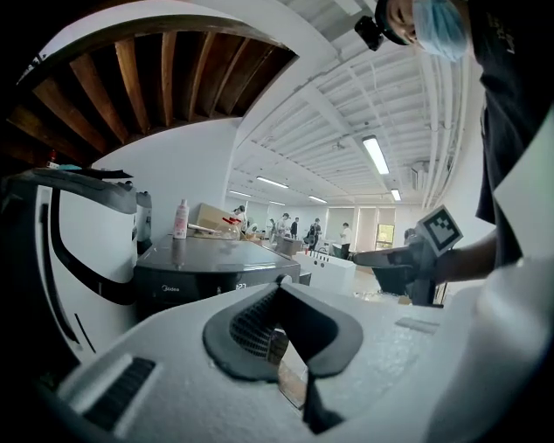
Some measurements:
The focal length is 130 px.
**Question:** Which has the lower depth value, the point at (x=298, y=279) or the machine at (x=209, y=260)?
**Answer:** Pretty sure it's the machine at (x=209, y=260).

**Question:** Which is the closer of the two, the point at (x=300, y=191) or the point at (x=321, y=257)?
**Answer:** Closer: the point at (x=321, y=257)

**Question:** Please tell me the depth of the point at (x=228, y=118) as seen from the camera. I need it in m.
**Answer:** Maybe 1.57 meters.

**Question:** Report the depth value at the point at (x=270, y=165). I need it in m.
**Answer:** I'd say 3.63 meters.

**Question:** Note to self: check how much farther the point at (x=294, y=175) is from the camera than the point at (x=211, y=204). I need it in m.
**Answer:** The gap is 2.33 meters.

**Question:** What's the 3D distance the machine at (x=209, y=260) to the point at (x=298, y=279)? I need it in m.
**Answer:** I'd say 0.38 meters.

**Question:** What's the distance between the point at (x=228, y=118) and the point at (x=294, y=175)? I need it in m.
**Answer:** 2.77 meters or so.

